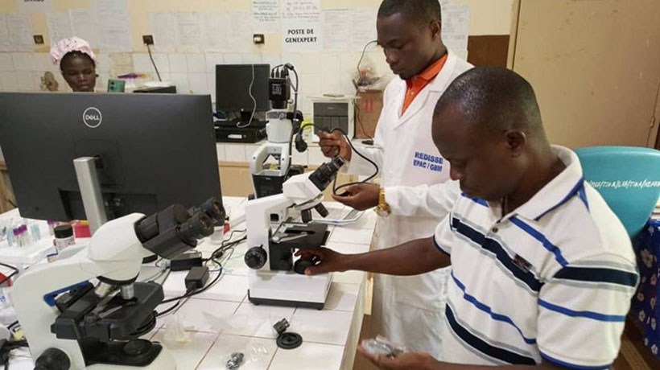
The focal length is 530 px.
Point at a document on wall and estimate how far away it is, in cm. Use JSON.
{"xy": [455, 27], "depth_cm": 303.0}
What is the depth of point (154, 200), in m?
1.446
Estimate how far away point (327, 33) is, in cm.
314.8
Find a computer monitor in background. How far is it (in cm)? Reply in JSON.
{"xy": [242, 91], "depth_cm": 321.6}
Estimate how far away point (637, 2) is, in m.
2.044
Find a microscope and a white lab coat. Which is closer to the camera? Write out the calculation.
Microscope: at (288, 240), depth ≈ 140.9 cm
White lab coat: at (408, 167), depth ≈ 164.4 cm
Comparison: 140.9 < 164.4
Closer to the camera: microscope
